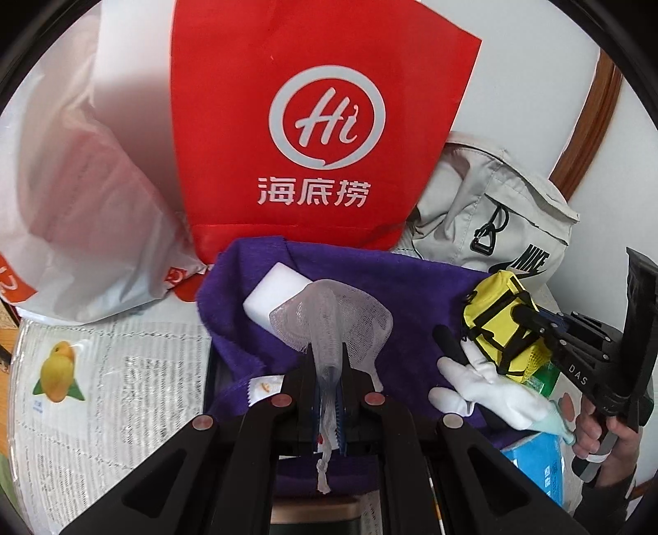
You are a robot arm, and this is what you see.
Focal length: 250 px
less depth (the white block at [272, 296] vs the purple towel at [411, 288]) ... white block
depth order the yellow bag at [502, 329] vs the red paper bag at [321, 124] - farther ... yellow bag
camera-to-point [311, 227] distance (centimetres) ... 23.6
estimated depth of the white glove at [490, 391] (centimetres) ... 16.9
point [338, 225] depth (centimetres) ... 24.1
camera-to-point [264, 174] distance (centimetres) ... 18.0
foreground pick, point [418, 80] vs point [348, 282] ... point [418, 80]
